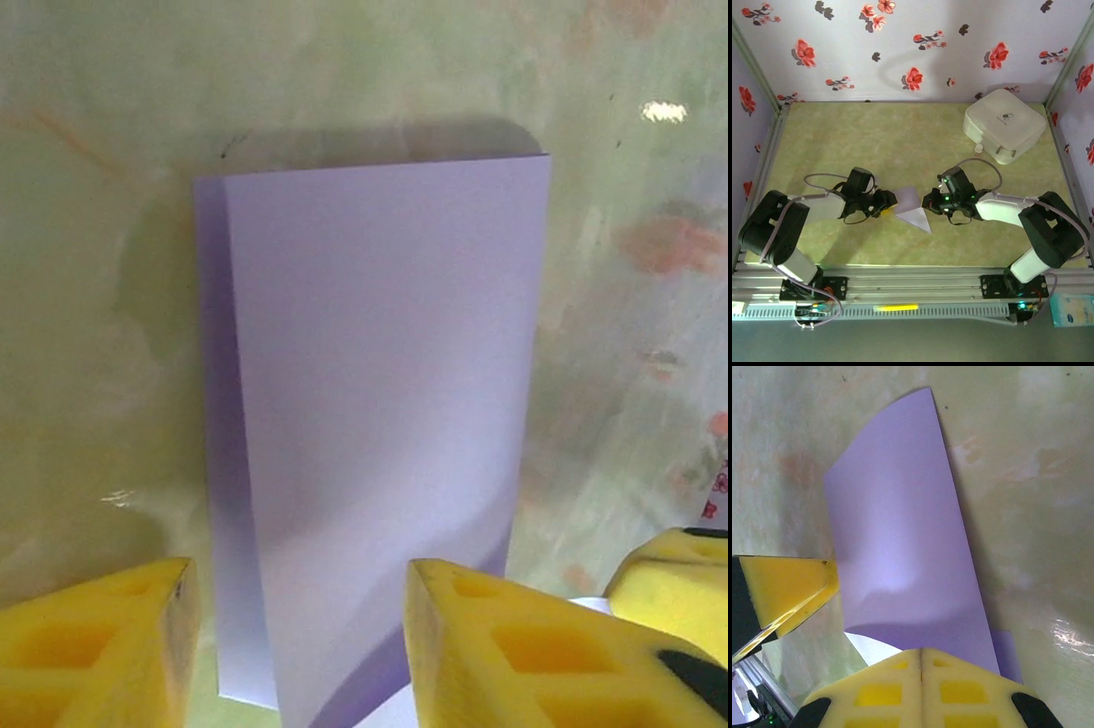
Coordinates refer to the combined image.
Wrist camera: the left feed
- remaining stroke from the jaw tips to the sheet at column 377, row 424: 3 cm
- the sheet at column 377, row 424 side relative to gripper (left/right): right
